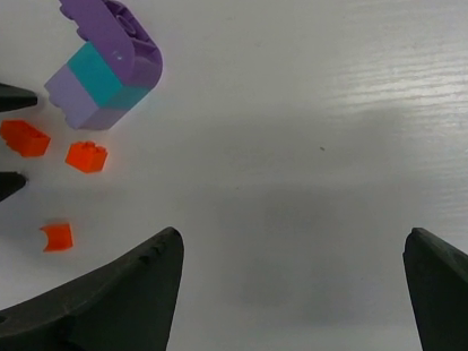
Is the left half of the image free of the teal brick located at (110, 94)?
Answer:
no
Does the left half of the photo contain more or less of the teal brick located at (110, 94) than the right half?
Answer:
more
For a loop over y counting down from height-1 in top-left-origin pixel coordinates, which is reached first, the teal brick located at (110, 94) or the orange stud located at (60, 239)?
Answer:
the orange stud
